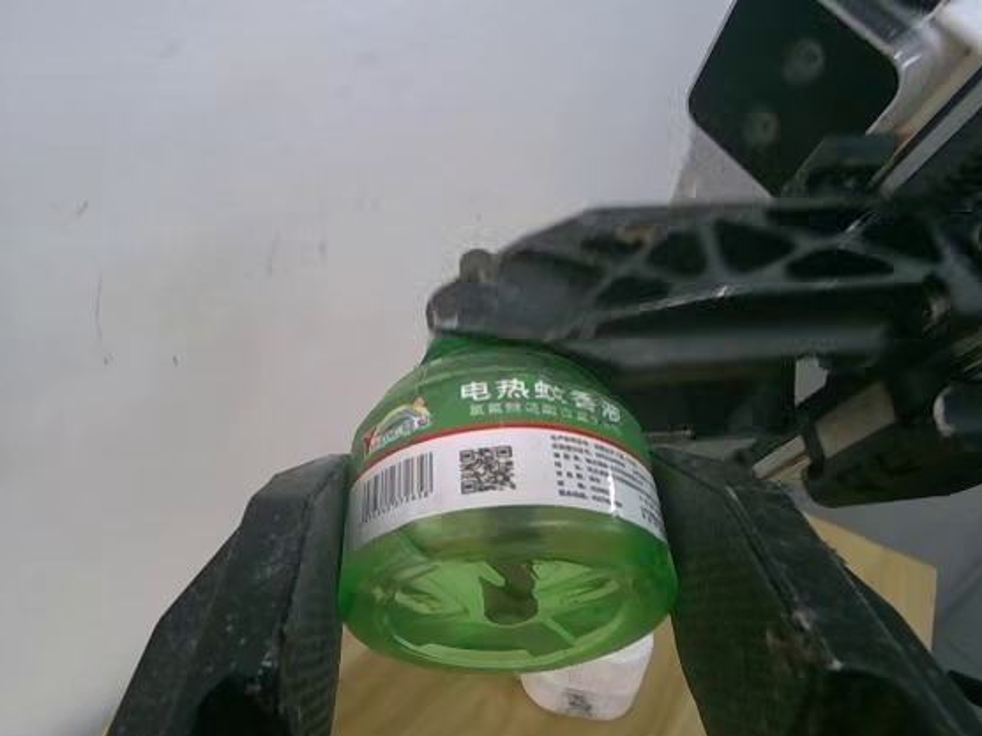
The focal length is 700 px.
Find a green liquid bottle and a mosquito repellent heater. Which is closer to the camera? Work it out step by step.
Green liquid bottle: at (507, 530), depth ~ 7.4 cm
Mosquito repellent heater: at (590, 680), depth ~ 32.4 cm
Depths: 7.4 < 32.4
Closer to the camera: green liquid bottle
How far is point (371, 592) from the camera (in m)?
0.082
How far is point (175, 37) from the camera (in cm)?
23.0
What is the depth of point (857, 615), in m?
0.061
